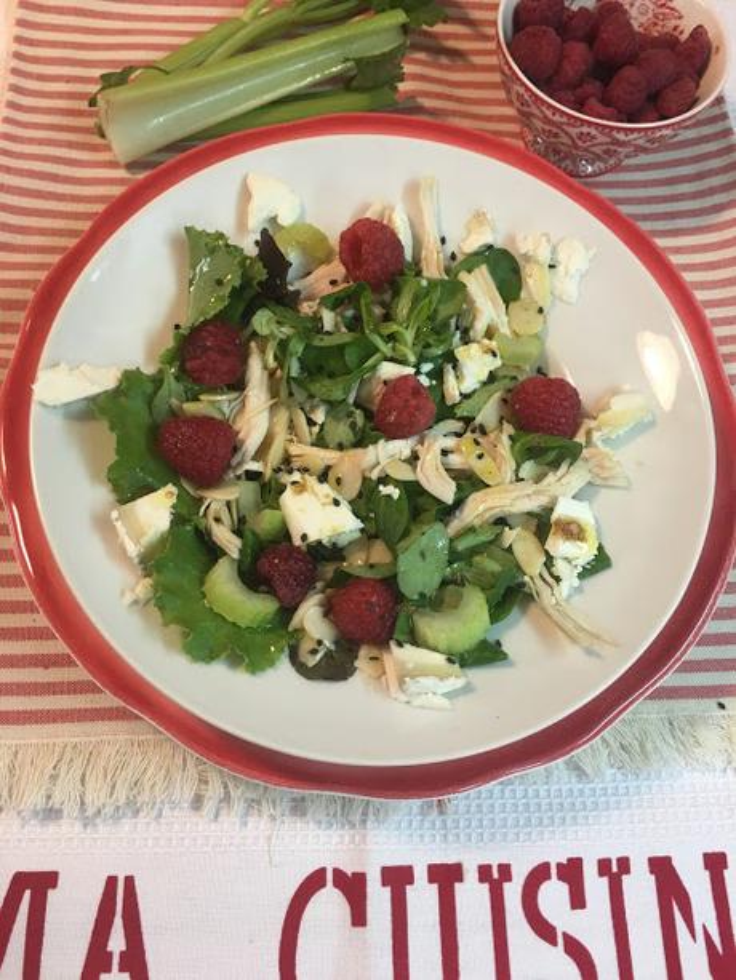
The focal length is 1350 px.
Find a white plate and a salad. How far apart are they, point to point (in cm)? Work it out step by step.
White plate: pixel (578, 349), depth ~ 51.8 cm
Salad: pixel (360, 448), depth ~ 49.5 cm
Difference across the image ~ 9.2 cm
Depth difference = 51.8 - 49.5 = 2.3 cm
Distance = sqrt(difference across the image**2 + depth difference**2) = sqrt(9.2**2 + 2.3**2) = 9.5 cm
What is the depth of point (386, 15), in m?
0.568
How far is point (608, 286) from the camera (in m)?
0.518
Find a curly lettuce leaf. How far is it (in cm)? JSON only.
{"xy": [138, 440], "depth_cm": 47.7}
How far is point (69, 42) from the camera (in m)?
0.585
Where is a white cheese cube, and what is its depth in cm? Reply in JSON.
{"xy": [72, 382], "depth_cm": 47.6}
